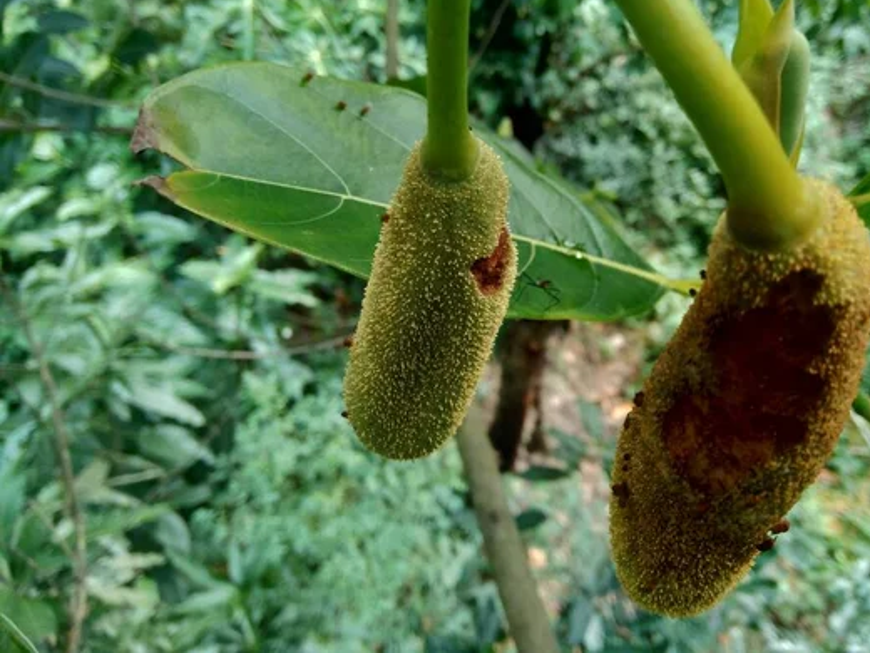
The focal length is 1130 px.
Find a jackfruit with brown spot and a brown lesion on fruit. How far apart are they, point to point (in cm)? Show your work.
Jackfruit with brown spot: pixel (742, 411), depth ~ 16.9 cm
Brown lesion on fruit: pixel (752, 385), depth ~ 16.8 cm
Difference across the image ~ 0.4 cm
Depth difference = 16.9 - 16.8 = 0.1 cm
Distance = sqrt(difference across the image**2 + depth difference**2) = sqrt(0.4**2 + 0.1**2) = 0.4 cm
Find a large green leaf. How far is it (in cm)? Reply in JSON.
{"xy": [355, 174], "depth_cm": 25.8}
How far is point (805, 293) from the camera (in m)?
0.160
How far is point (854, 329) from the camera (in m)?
0.165
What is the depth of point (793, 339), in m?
0.164
